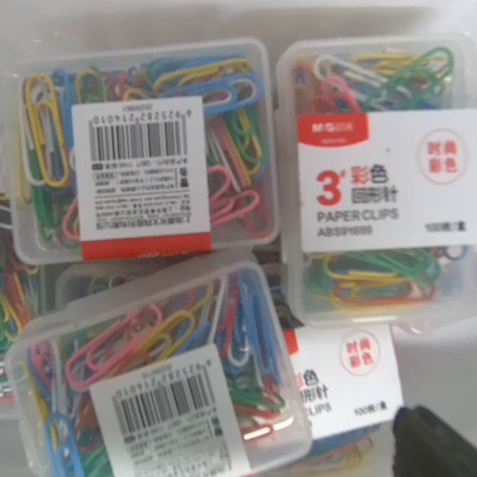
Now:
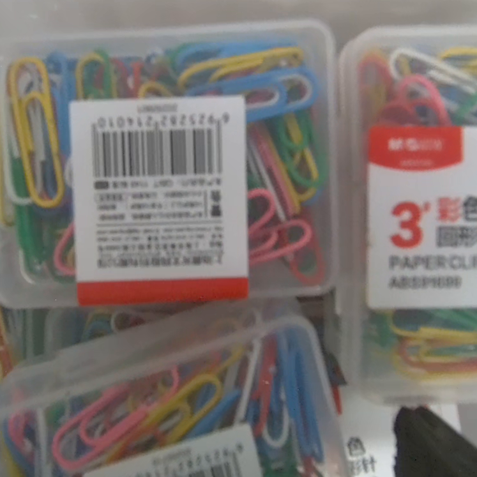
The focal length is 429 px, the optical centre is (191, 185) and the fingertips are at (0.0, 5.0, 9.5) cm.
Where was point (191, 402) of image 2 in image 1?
[172, 334]
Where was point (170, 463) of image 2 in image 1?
[156, 376]
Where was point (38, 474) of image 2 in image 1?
[55, 393]
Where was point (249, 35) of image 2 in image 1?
[206, 50]
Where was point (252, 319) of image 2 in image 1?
[216, 266]
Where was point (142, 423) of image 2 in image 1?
[134, 350]
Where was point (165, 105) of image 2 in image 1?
[142, 105]
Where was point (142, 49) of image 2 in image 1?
[125, 64]
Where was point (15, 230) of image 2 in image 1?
[33, 205]
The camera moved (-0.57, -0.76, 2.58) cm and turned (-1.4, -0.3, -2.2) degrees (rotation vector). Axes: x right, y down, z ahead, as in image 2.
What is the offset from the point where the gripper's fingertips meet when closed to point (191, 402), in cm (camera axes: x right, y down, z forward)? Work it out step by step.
In image 1: (172, 334)
Lens distortion: small
Without the rotation = (172, 334) rotated by (1.4, 0.3, 2.2) degrees = (169, 322)
Shift in y = 322 - 402 = -80 px
Pixels from centre = 322 - 185 = 137 px
Depth = (focal length · move down - pixels from centre · move ahead) / shift = (429 · (-0.76) - 137 · 2.58) / (-80) = (-326.04 - 353.46) / (-80) = -679.5 / (-80) = 8.5 cm
Right of the camera ≈ 0.0 cm
Down from the camera ≈ 4.0 cm
From the fingertips = (right, down, depth) - fingertips = (0.0, 4.0, 8.5) - (0.0, 5.0, 9.5) = (0.0, -1.0, -1.0) cm
Is that point where the fingertips would close? maybe
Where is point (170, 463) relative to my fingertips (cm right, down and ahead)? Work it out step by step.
In image 1: (156, 376)
Lens distortion: small
Without the rotation = (156, 376) rotated by (1.4, 0.3, 2.2) degrees = (152, 362)
Shift in y = 362 - 463 = -101 px
Pixels from centre = 362 - 185 = 177 px
Depth = (focal length · move down - pixels from centre · move ahead) / shift = (429 · (-0.76) - 177 · 2.58) / (-101) = (-326.04 - 456.66) / (-101) = -782.7 / (-101) = 7.7 cm
Right of the camera ≈ -0.4 cm
Down from the camera ≈ 4.7 cm
From the fingertips = (right, down, depth) - fingertips = (-0.4, 4.7, 7.7) - (0.0, 5.0, 9.5) = (-0.4, -0.3, -1.8) cm
Is that point where the fingertips would close? maybe
